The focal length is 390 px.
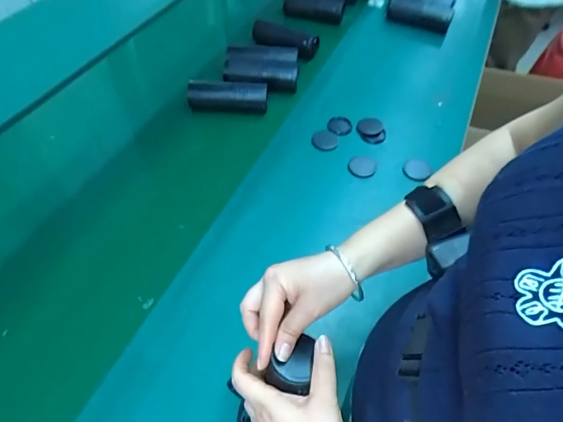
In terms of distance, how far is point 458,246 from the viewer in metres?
0.344

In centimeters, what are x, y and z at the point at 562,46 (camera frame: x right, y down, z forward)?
(130.9, -76.6, 182.3)

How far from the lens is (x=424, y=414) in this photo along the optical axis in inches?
10.22

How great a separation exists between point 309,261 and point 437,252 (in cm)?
11.3

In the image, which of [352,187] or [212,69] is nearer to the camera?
[352,187]

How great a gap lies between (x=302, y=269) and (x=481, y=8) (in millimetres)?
1264

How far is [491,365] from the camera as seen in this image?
169mm

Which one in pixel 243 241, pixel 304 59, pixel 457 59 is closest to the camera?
pixel 243 241

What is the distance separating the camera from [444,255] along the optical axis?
0.341 metres

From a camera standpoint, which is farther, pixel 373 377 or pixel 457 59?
pixel 457 59

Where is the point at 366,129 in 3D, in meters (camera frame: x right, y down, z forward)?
(0.174, -0.167, 0.802)

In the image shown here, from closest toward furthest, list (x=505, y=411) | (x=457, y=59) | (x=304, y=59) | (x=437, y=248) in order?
(x=505, y=411) → (x=437, y=248) → (x=304, y=59) → (x=457, y=59)

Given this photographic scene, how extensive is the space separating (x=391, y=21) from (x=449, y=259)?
3.364ft

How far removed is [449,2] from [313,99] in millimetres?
581

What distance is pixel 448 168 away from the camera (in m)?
0.379

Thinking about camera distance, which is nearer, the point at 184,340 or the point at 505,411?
the point at 505,411

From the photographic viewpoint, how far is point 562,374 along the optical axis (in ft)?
0.473

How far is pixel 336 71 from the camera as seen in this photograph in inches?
38.77

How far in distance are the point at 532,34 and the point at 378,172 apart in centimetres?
137.1

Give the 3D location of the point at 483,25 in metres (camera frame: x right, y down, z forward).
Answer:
(0.611, -0.563, 1.183)

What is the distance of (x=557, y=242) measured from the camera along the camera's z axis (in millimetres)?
179

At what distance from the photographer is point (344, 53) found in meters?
1.022

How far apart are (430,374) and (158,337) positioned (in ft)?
1.384
